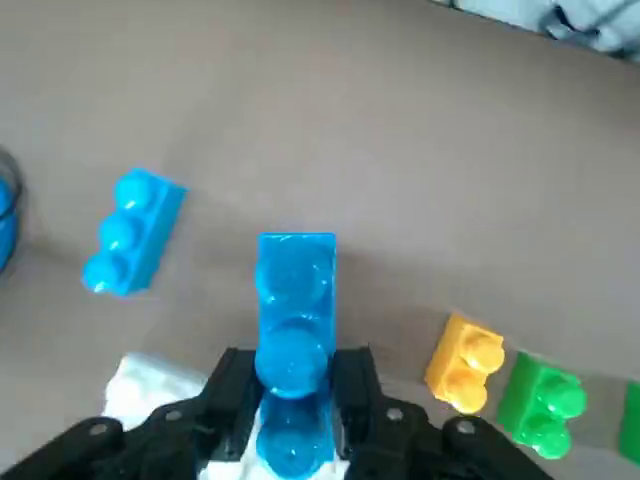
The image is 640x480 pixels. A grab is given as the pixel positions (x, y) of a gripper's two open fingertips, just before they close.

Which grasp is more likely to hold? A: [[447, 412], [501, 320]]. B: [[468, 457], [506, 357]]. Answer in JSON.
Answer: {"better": "A", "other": "slips"}

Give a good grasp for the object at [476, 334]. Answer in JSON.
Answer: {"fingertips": [[433, 349], [490, 375]]}

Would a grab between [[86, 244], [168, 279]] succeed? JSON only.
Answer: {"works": true}

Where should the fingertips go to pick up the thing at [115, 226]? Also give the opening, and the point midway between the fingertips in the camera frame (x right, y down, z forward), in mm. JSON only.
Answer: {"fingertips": [[100, 220], [183, 237]], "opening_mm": 69, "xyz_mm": [-145, -12, 308]}

